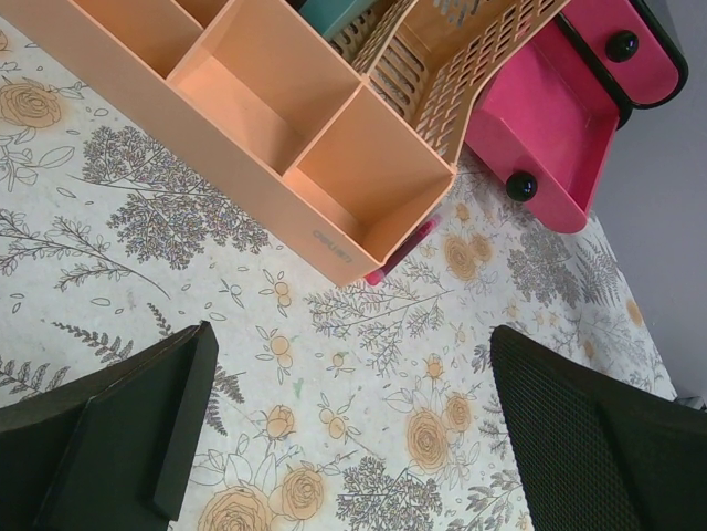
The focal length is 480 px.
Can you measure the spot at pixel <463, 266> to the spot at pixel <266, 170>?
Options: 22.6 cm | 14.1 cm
22.6 cm
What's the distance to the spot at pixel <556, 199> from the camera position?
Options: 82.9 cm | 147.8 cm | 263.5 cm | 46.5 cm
46.5 cm
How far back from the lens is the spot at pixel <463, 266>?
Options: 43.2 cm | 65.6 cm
43.2 cm
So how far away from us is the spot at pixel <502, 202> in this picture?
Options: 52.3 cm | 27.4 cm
52.3 cm
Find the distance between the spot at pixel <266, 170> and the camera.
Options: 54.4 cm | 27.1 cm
27.1 cm
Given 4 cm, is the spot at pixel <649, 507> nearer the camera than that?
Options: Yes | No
No
